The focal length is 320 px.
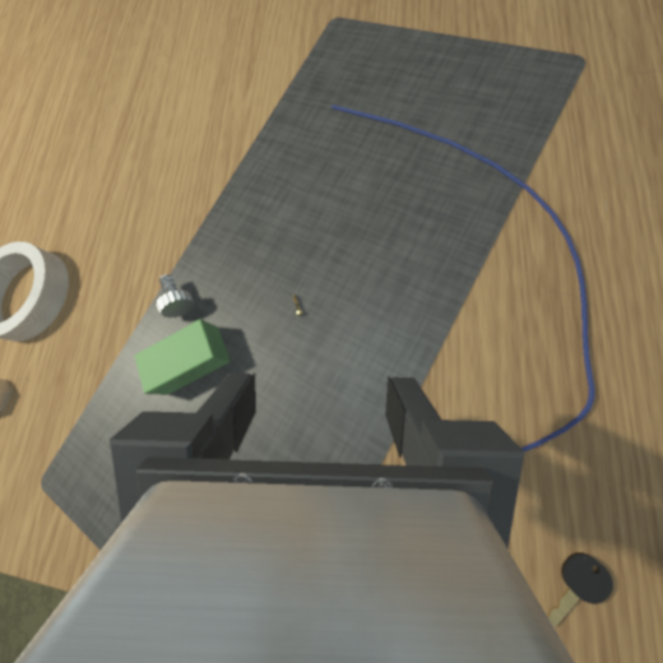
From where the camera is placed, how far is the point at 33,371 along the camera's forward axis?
12.26 inches

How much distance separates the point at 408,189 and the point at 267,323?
0.539 feet

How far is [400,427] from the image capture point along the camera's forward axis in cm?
12.0

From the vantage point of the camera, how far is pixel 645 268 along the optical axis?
0.224 m

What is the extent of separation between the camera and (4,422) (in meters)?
0.305

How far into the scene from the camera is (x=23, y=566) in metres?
0.268

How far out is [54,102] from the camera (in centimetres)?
40.2

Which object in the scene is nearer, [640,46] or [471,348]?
[471,348]

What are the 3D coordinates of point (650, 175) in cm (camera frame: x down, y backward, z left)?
(-11.3, -23.6, -23.0)

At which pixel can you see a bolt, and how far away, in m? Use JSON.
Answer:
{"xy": [174, 298], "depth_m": 0.263}

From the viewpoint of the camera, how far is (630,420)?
0.207 m

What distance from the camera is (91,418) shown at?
28.5cm

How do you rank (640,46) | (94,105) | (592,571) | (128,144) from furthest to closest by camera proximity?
(94,105) > (128,144) > (640,46) > (592,571)

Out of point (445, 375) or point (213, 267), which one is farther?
point (213, 267)

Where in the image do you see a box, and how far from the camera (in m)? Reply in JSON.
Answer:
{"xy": [181, 358], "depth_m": 0.249}

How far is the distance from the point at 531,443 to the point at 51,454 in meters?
0.389

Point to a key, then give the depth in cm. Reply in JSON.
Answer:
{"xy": [582, 584], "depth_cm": 19.2}

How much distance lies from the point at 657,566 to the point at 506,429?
0.325ft

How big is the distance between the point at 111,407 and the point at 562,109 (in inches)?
17.87

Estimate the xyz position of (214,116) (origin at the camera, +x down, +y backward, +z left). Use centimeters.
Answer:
(-23.1, -33.7, 12.5)
